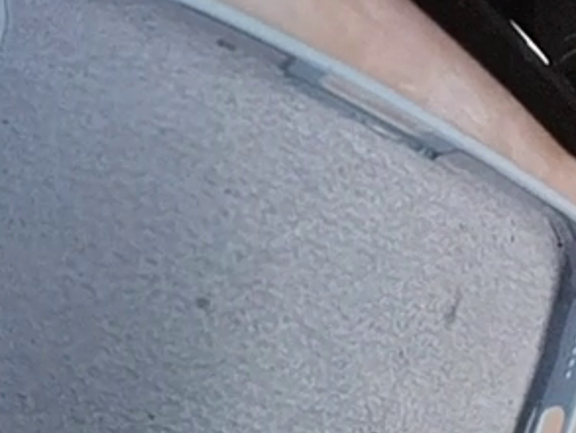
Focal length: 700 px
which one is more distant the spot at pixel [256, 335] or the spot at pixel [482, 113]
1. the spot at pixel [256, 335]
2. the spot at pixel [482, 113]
2. the spot at pixel [482, 113]

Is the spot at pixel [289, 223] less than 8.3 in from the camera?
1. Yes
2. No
1. Yes

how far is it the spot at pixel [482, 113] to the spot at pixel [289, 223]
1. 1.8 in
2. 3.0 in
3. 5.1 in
1. 1.8 in

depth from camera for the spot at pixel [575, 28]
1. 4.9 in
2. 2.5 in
1. 4.9 in

